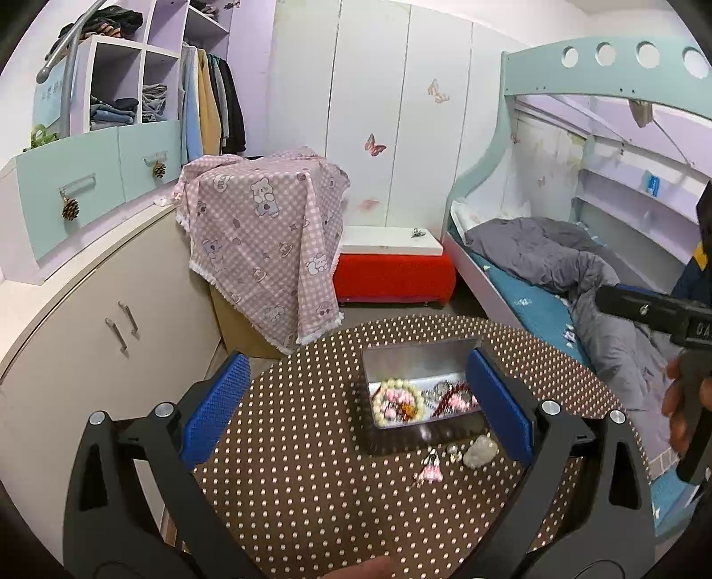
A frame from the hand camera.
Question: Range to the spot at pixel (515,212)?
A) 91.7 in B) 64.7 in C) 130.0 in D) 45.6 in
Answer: B

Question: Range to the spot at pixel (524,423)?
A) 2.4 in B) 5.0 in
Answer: A

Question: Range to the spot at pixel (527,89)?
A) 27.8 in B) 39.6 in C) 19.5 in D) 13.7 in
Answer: B

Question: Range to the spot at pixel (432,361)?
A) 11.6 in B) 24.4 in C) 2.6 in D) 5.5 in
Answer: A

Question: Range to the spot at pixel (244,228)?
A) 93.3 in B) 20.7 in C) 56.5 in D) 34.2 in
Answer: D

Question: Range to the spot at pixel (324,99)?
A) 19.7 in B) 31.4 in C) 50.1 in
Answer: C

